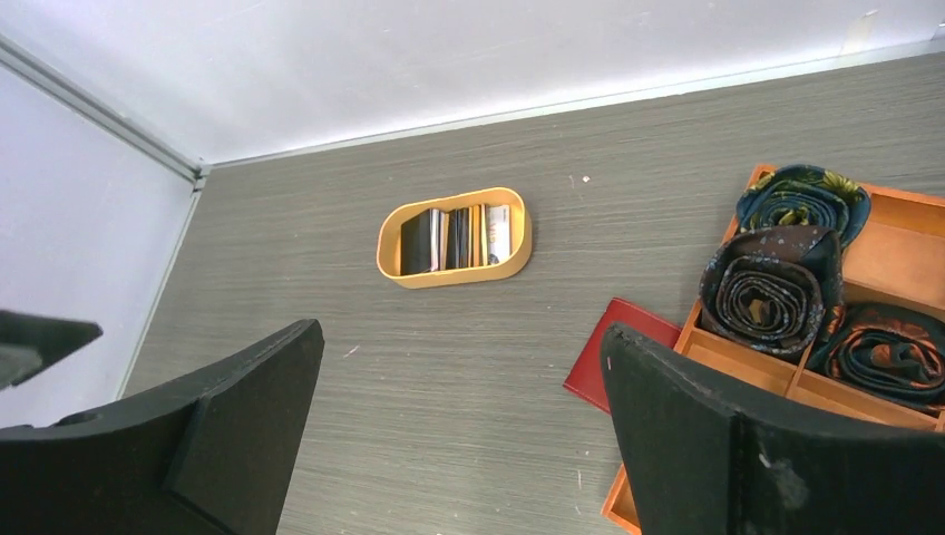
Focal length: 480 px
In 3D, how far are the fingertips from the tray seen at (497, 195)? -> 436 mm.
Is the red card holder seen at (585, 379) positioned to the left or right of the gripper in this frame? -> Right.
With 65 mm more along my pointing direction, would I still be short of the red card holder? -> Yes.
